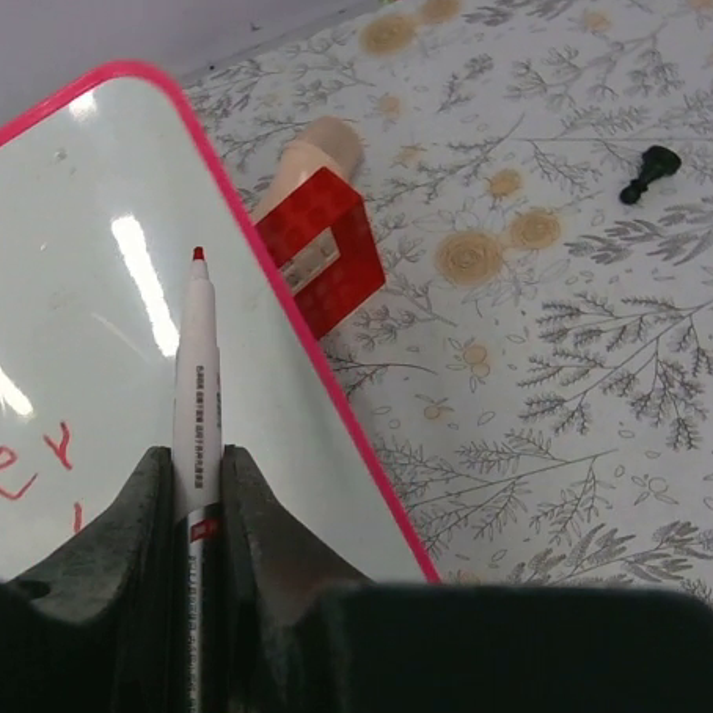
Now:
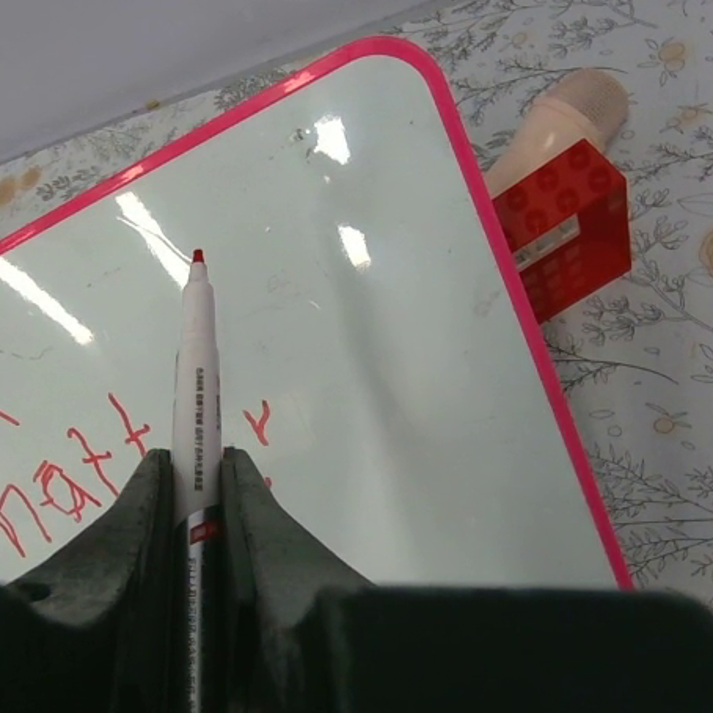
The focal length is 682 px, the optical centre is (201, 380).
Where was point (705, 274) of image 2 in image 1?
[443, 279]
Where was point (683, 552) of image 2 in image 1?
[465, 520]
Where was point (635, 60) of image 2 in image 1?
[363, 112]
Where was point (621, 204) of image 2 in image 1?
[367, 227]
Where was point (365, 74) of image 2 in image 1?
[113, 94]
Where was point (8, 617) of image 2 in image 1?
on the gripper
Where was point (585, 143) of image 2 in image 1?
[325, 170]
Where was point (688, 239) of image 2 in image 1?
[425, 252]
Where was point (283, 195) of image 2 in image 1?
[54, 213]
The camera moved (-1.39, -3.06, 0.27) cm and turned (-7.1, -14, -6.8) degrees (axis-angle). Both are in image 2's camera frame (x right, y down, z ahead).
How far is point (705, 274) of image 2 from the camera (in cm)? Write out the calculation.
In image 1: (443, 279)
Lens distortion: too large to triangulate
Estimated depth ≈ 36.1 cm
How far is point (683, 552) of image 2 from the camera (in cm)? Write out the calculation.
In image 1: (465, 520)
Lens distortion: too large to triangulate
Estimated depth ≈ 33.1 cm
